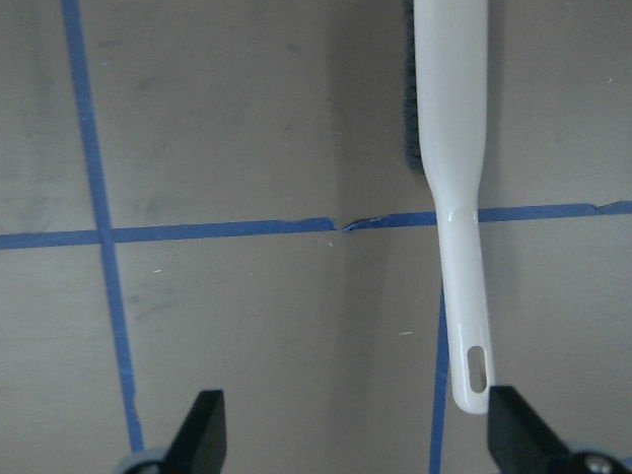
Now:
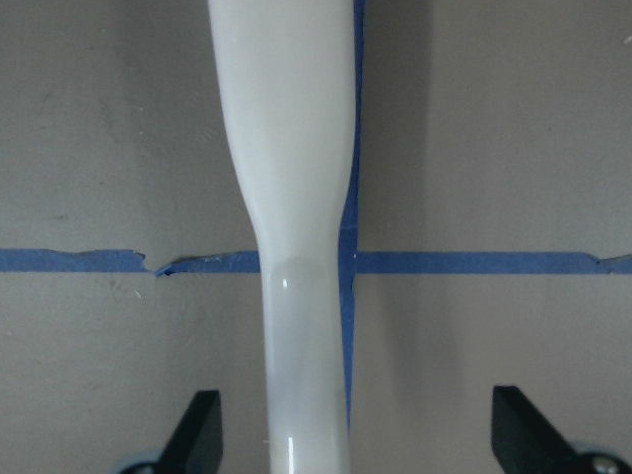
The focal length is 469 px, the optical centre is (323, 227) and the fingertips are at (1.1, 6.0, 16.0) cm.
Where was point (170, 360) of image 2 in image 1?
[348, 285]
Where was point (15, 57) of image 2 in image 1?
[271, 107]
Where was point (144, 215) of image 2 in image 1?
[337, 196]
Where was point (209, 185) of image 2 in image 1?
[376, 176]
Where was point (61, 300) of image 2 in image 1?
[283, 251]
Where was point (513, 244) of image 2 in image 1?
[548, 200]
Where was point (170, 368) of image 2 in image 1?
[347, 291]
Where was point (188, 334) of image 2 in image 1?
[359, 268]
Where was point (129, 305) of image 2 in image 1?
[325, 251]
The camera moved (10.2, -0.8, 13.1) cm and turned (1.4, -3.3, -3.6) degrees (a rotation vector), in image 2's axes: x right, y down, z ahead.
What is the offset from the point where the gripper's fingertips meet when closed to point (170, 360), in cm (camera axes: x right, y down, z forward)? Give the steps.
Match in image 1: (348, 285)
Lens distortion: small
Corrected for the turn = (348, 285) rotated by (-1.4, 3.3, 3.6) degrees = (371, 299)
Parallax in x = 371 - 170 = 201 px
Pixels from centre = 371 - 323 = 48 px
Depth = (focal length * move right - pixels from centre * move ahead) / parallax = (469 * 10.2 - 48 * 13.1) / 201 = (4783.8 - 628.8) / 201 = 4155 / 201 = 20.7 cm
Right of the camera = (x - centre x) * depth / focal length = (170 - 323) * 20.7 / 469 = -6.8 cm
Down from the camera = (y - centre y) * depth / focal length = (360 - 227) * 20.7 / 469 = 5.9 cm
Offset = (right, down, depth) - fingertips = (-6.8, 5.9, 20.7) - (1.1, 6.0, 16.0) = (-7.9, -0.1, 4.7) cm
Between the fingers? no
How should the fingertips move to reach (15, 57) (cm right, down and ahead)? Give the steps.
Match in image 1: (271, 107)
Lens distortion: small
Corrected for the turn = (271, 107) rotated by (-1.4, 3.3, 3.6) degrees = (306, 117)
Parallax in x = 306 - 15 = 291 px
Pixels from centre = 306 - 323 = -17 px
Depth = (focal length * move right - pixels from centre * move ahead) / parallax = (469 * 10.2 - (-17) * 13.1) / 291 = (4783.8 - (-222.7)) / 291 = 5006.5 / 291 = 17.2 cm
Right of the camera = (x - centre x) * depth / focal length = (15 - 323) * 17.2 / 469 = -11.3 cm
Down from the camera = (y - centre y) * depth / focal length = (57 - 227) * 17.2 / 469 = -6.2 cm
Offset = (right, down, depth) - fingertips = (-11.3, -6.2, 17.2) - (1.1, 6.0, 16.0) = (-12.4, -12.2, 1.2) cm
Between the fingers? no
